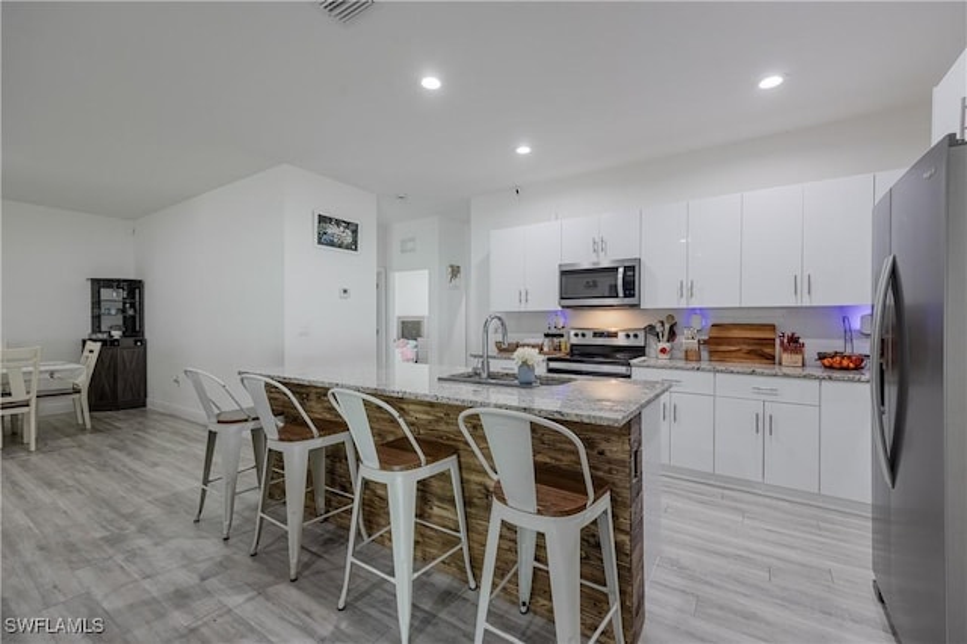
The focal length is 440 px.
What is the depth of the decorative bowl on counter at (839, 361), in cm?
315.3
